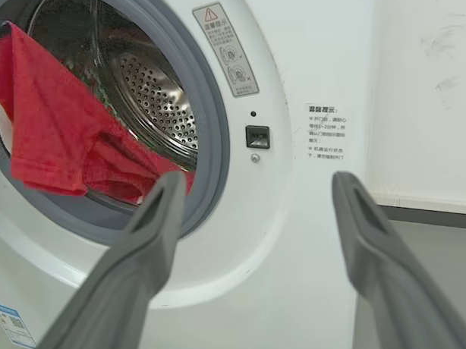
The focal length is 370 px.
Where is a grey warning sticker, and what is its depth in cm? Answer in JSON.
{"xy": [212, 18], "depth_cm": 31.4}
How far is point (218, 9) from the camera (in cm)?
30.8
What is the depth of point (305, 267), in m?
0.381
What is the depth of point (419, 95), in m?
0.852
